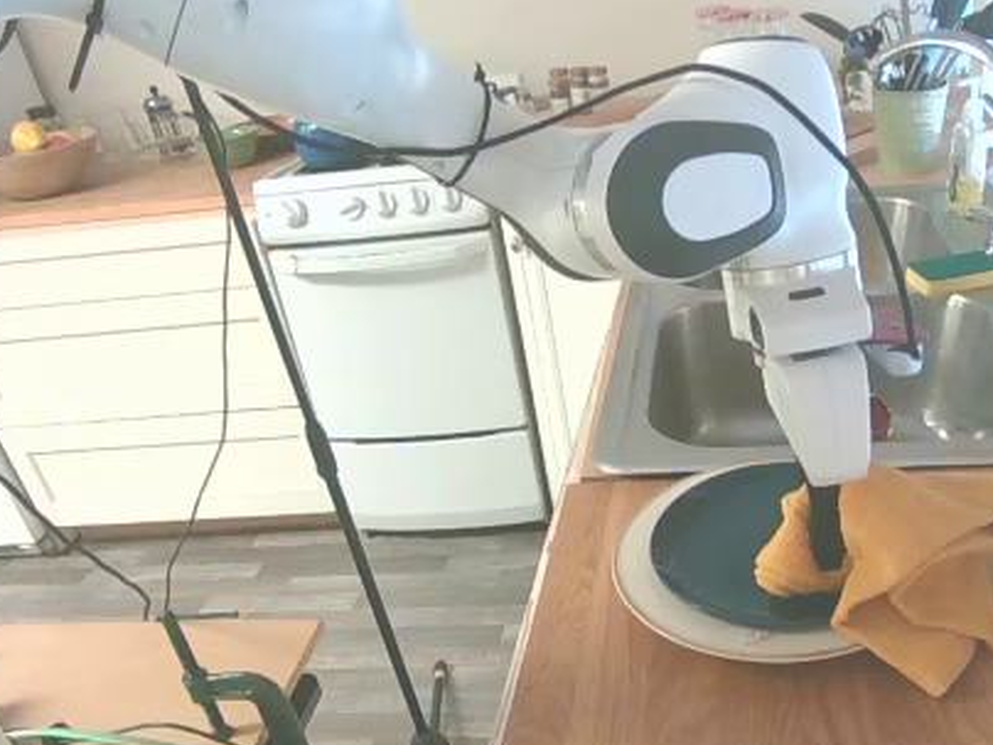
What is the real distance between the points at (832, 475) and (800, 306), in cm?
10.2
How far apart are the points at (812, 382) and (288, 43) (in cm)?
31.8
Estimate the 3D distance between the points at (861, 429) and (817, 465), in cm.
3.3
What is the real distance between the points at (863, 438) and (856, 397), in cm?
2.5
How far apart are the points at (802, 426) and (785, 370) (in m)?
0.034
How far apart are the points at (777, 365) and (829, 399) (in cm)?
3.7
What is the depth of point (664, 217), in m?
0.521
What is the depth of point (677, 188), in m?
0.519
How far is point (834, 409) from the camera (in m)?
0.556
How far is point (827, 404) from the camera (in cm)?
55.6
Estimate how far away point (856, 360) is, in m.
0.556
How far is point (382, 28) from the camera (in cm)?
45.9
